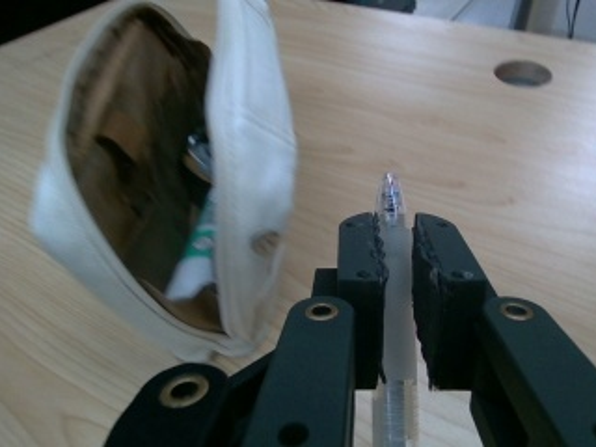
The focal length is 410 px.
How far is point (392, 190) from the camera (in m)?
0.118
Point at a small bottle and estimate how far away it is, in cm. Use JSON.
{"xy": [194, 274], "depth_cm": 17.3}
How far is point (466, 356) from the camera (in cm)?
7.7
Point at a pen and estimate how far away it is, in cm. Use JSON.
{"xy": [397, 405], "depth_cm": 8.5}
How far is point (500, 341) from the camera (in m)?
0.064
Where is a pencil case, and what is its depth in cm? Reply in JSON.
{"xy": [121, 200], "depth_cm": 17.4}
